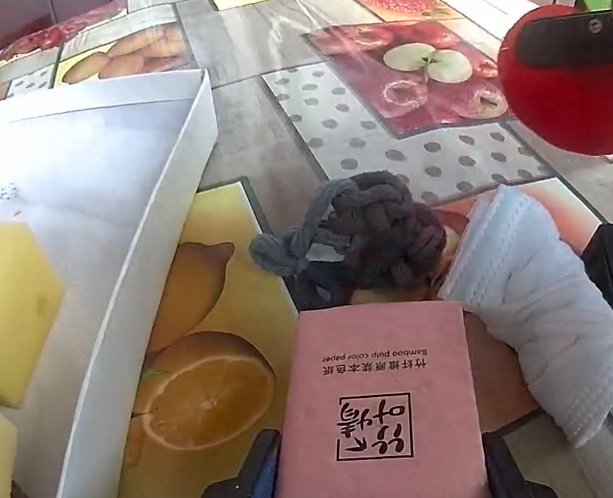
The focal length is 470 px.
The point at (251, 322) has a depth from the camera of 17.5 centimeters.
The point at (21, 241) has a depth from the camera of 15.8 centimeters.
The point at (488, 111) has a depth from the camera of 27.0 centimeters.
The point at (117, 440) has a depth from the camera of 13.6 centimeters.
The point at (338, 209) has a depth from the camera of 16.5 centimeters.
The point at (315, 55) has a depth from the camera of 32.5 centimeters.
